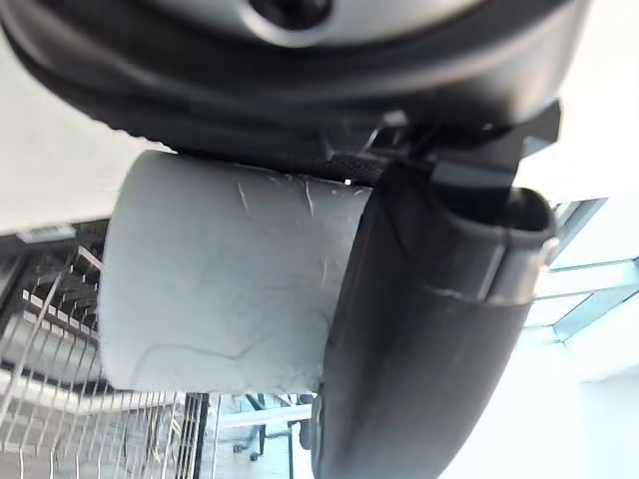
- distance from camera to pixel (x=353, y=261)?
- 6.8 cm
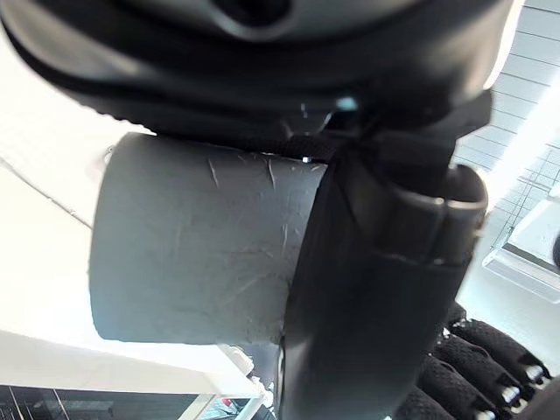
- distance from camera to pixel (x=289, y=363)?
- 7.5 cm
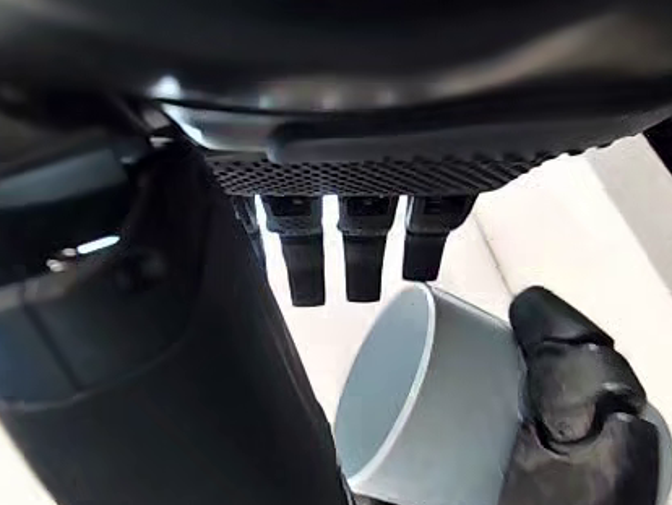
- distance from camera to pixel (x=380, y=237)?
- 16.0 cm
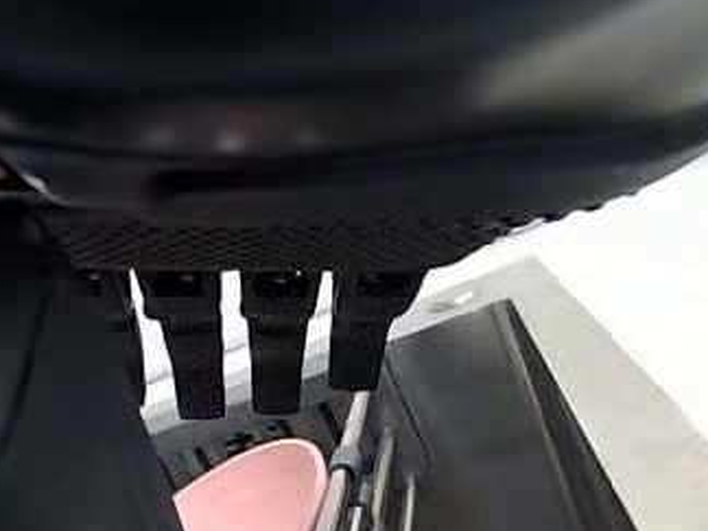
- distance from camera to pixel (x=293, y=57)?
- 5.1 cm
